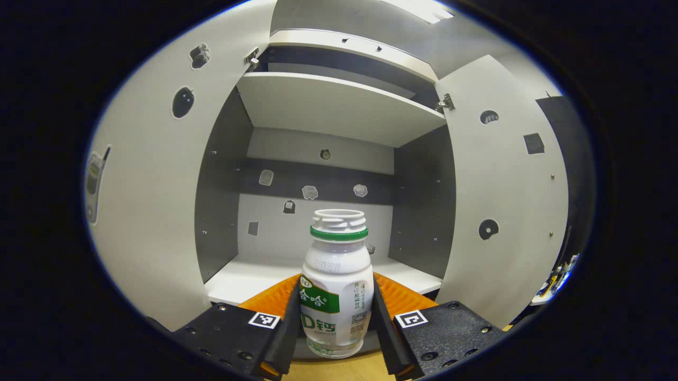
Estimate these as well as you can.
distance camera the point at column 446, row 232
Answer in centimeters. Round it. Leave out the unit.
33
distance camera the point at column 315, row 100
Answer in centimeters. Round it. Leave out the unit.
34
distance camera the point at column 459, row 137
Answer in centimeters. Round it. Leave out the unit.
30
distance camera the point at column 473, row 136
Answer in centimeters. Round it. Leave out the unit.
26
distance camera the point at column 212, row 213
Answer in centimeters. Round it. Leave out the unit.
26
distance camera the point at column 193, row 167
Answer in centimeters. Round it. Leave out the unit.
18
